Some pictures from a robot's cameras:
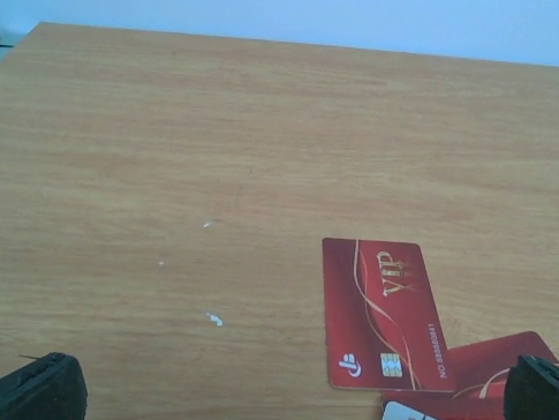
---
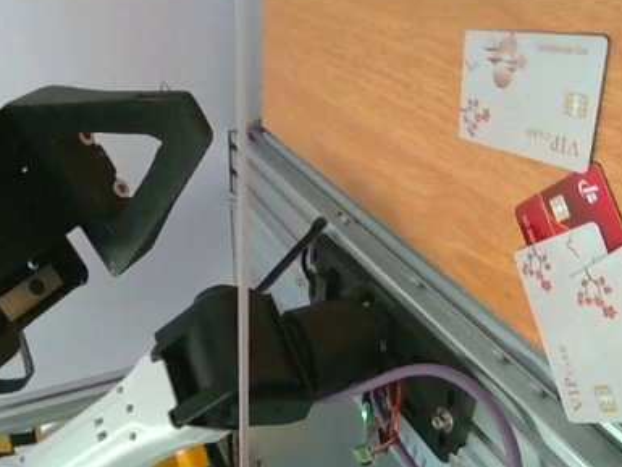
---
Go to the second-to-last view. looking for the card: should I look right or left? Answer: Right.
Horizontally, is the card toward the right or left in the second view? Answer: Right.
